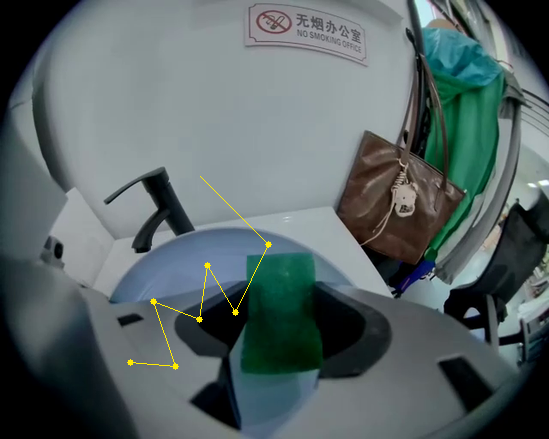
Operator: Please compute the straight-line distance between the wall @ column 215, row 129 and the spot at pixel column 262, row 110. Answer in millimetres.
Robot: 98 mm.
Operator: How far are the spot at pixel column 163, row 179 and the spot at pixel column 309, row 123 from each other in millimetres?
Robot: 284 mm.
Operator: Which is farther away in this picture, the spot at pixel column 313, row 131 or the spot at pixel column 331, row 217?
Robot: The spot at pixel column 331, row 217.
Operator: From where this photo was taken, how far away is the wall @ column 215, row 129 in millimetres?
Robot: 209 mm.
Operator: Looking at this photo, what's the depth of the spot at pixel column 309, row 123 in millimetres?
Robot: 227 mm.
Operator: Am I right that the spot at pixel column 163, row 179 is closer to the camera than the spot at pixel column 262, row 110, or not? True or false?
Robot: True.
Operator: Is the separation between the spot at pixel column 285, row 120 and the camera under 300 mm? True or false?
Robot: True.
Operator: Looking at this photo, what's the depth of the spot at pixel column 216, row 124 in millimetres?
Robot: 203 mm.
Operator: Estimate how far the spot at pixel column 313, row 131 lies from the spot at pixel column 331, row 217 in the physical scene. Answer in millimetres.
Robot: 208 mm.
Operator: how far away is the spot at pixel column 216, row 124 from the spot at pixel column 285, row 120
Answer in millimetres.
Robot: 134 mm.
